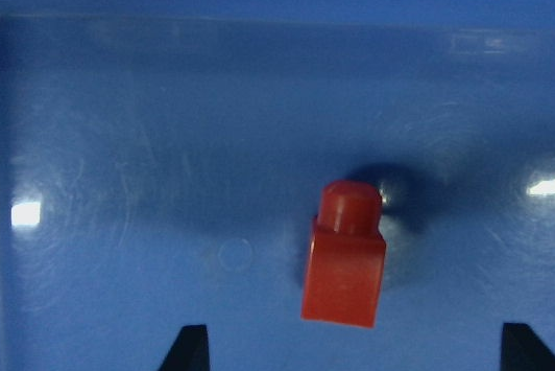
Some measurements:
how wide would u say the block is
A rough figure will do. Write numbers in words.
Answer: three centimetres
What's the biggest dimension of the block? A rough figure will do. Write numbers in words.
Answer: six centimetres
